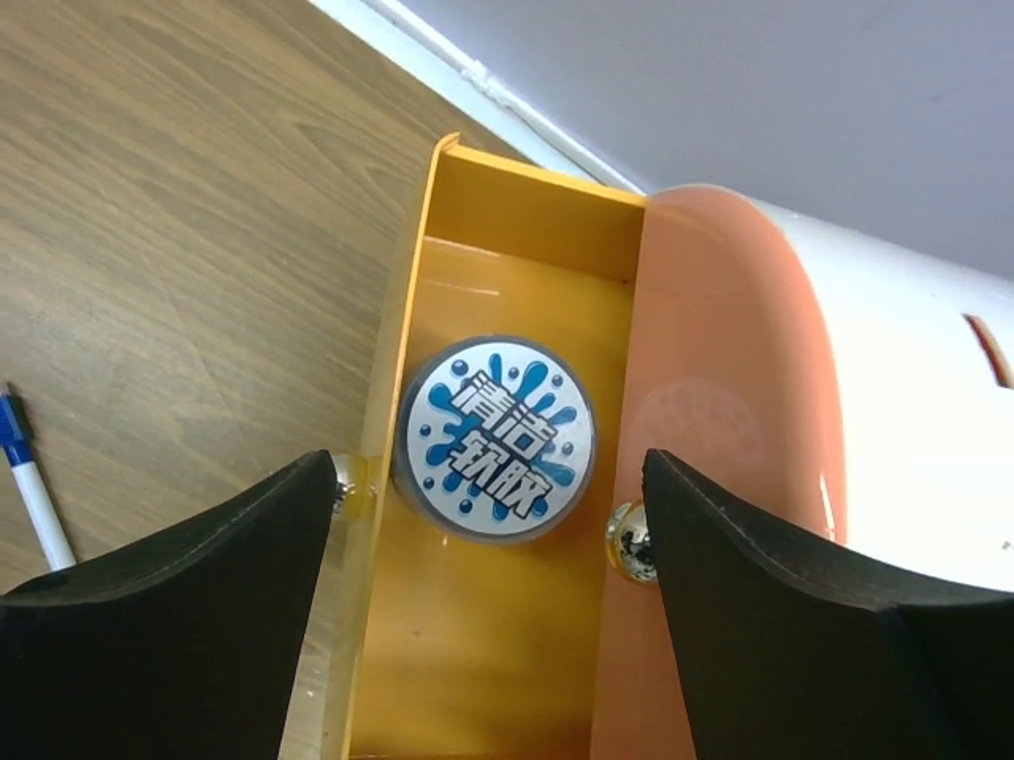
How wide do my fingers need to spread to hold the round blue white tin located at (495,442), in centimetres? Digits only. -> 6.3
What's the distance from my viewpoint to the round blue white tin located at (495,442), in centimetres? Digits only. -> 18.9
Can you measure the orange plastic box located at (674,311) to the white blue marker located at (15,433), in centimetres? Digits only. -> 30.2
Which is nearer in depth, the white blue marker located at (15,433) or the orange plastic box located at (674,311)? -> orange plastic box
